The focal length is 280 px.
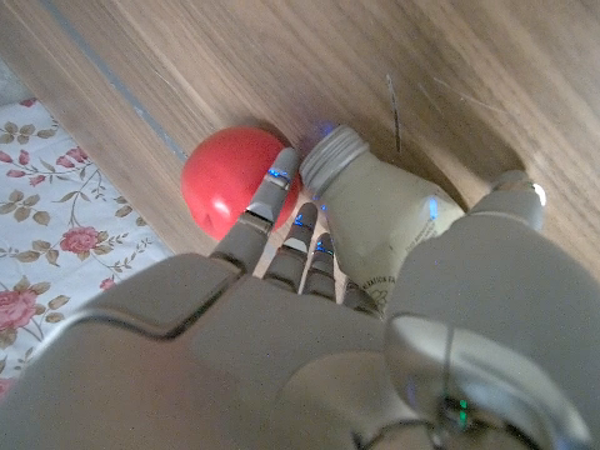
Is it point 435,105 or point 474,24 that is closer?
point 474,24

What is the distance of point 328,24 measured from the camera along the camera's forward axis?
13.5 cm

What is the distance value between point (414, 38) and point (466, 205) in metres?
0.075

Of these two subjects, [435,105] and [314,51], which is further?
[314,51]

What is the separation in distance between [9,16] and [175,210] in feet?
0.856

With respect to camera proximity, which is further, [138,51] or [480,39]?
[138,51]

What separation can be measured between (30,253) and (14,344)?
119 mm

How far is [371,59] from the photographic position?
12.9 cm

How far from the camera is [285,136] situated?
0.599 ft

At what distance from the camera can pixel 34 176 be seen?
0.490 m

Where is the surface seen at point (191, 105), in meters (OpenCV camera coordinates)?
(-0.082, -0.085, 0.225)

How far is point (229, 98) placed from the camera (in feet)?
0.646

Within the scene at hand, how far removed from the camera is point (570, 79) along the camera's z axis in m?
0.091

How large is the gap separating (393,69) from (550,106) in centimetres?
6.4

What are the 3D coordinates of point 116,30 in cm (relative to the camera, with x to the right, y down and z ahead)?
(-14.4, -14.2, 23.8)

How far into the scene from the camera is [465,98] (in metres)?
0.113

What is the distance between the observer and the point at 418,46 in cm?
11.5
